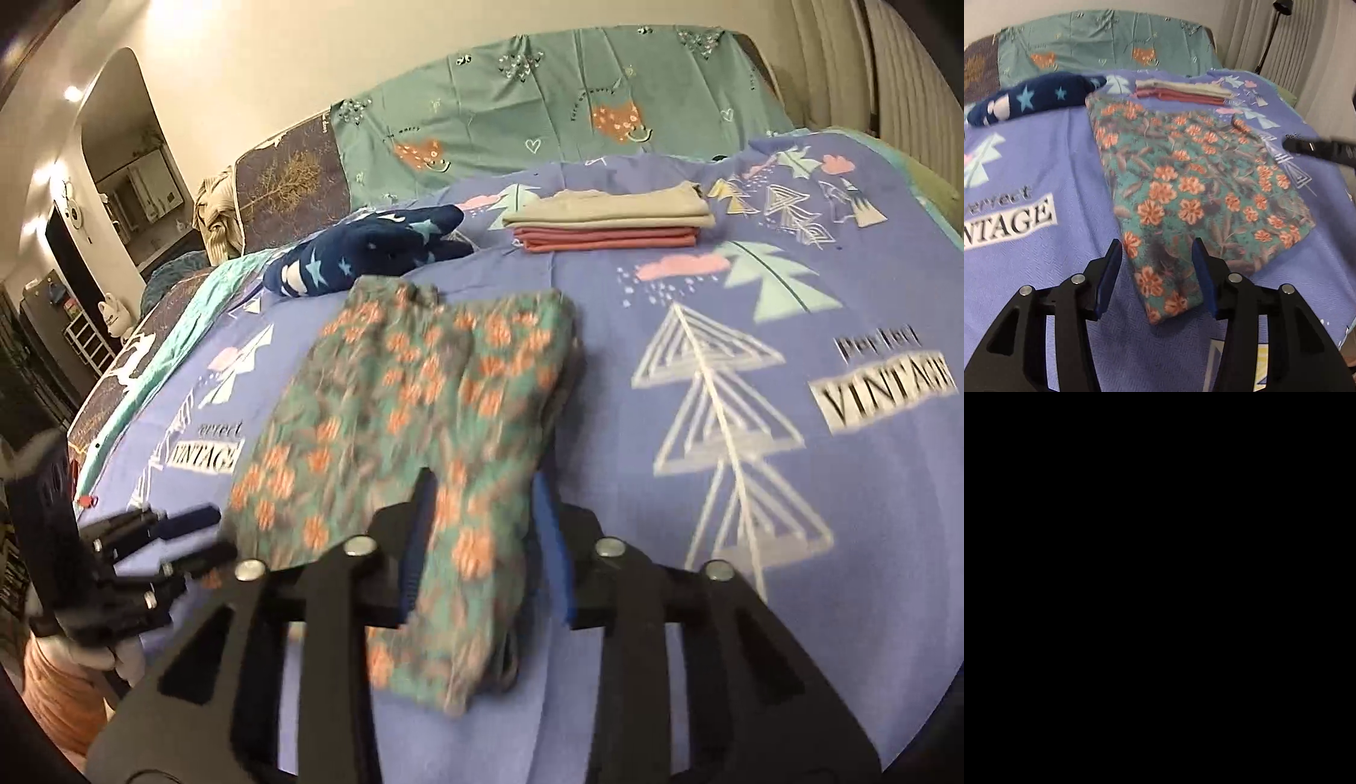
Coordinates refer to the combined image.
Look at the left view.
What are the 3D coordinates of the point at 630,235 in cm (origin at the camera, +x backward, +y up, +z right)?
(-32.7, 14.5, 14.5)

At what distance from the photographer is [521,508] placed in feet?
0.519

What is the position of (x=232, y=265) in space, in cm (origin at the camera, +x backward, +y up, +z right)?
(-76.9, 30.0, -64.6)

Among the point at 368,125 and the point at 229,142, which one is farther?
the point at 229,142

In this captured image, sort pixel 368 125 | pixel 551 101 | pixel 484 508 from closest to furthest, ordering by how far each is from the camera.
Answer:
pixel 484 508 → pixel 551 101 → pixel 368 125

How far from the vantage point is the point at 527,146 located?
2.866 ft

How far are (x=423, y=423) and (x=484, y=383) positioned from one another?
4.3 cm

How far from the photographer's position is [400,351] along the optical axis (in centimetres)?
27.5

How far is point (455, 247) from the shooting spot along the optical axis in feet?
1.714

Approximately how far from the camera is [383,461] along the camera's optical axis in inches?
7.82

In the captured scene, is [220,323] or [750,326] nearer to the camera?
[750,326]

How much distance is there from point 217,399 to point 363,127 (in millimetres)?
1036

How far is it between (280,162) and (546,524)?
148.0 centimetres

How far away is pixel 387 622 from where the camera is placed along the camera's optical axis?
0.208 ft

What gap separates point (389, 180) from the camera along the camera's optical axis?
0.988m

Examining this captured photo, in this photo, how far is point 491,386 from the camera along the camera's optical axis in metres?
0.216

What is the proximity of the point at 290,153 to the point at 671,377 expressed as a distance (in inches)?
56.06
